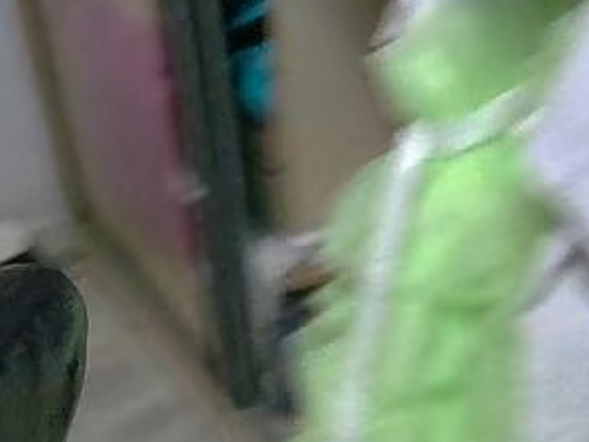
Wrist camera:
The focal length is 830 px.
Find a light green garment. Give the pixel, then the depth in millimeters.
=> 448,340, 705 mm
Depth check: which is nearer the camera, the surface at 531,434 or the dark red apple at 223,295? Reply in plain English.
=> No dark red apple in view, so I can't say.
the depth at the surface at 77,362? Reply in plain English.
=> 99 mm, roughly.
